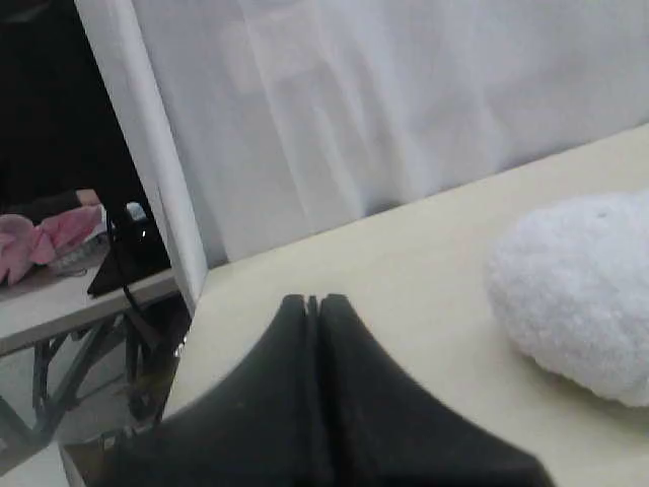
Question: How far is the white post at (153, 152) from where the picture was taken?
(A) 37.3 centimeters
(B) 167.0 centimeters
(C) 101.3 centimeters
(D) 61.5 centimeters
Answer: (D)

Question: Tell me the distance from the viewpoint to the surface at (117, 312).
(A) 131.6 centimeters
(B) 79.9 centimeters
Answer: (B)

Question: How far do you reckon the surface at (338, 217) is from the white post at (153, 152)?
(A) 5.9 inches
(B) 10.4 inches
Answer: (B)

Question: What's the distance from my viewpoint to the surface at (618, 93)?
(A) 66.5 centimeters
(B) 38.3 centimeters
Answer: (A)

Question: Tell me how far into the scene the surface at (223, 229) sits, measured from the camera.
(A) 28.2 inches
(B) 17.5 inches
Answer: (A)

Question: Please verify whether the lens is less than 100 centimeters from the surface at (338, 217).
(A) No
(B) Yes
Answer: (B)

